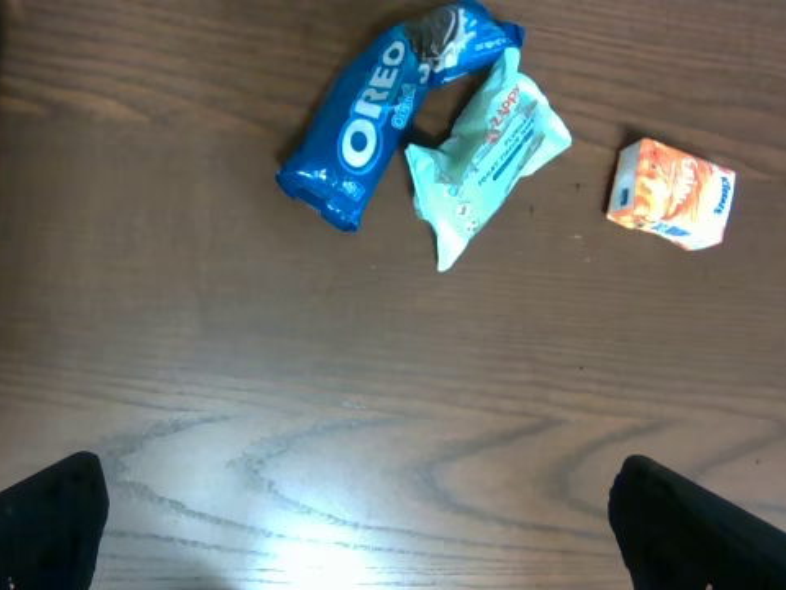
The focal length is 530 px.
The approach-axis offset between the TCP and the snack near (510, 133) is 25.3 cm.
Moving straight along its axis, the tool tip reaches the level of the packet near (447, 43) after 27.8 cm.
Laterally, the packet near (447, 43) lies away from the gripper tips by 5.4 cm right.
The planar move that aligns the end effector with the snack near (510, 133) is 9.1 cm right and 2.0 cm up.
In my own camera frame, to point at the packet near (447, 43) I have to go up.
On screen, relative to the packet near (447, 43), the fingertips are lower.
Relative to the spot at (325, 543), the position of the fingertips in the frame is higher.
